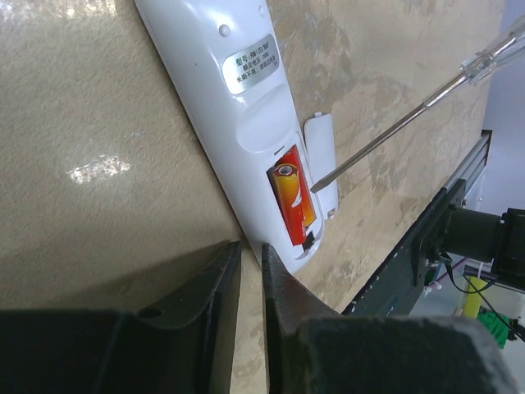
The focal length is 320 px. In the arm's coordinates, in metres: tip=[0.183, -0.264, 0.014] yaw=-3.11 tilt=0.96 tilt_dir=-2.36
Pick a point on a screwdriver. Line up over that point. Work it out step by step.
Screwdriver: pixel (507, 47)
Where the gripper would land: (248, 251)
Gap right in the picture ≈ 0.035 m
Gap up in the picture ≈ 0.083 m
Picture right, in the arm's axes = (cos(yaw), sin(yaw)) = (cos(-3.11), sin(-3.11)) = (-1.000, -0.032)
Picture up, in the arm's axes = (-sin(yaw), cos(yaw)) = (0.032, -1.000)
Move = gap right × picture right + gap up × picture up = 0.035 × (-1.000, -0.032) + 0.083 × (0.032, -1.000) = (-0.032, -0.084) m
Goal = tip + move = (0.183, -0.264) + (-0.032, -0.084) = (0.151, -0.348) m
Distance to move = √((-0.032)² + (-0.084)²) = 0.090 m
Already lined up (within 0.02 m)? 0.090 ≥ 0.02, so no
